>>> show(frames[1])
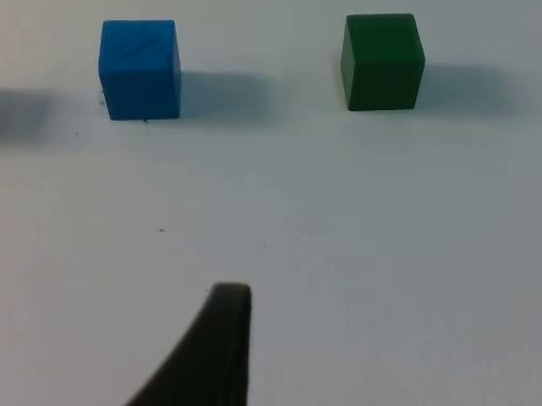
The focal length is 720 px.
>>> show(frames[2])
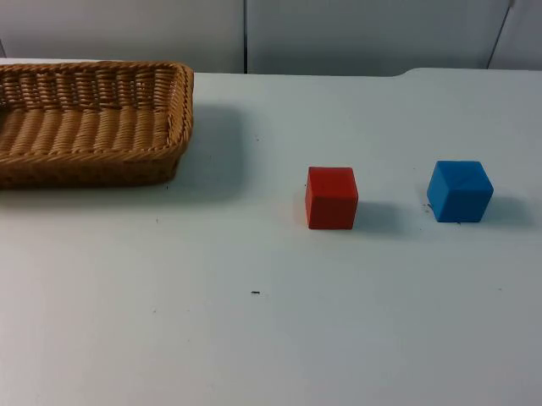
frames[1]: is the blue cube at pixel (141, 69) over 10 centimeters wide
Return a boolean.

false

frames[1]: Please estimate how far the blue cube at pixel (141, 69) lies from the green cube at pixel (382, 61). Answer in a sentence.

In the real scene, the blue cube at pixel (141, 69) and the green cube at pixel (382, 61) are separated by 16.0 centimeters, point to point.

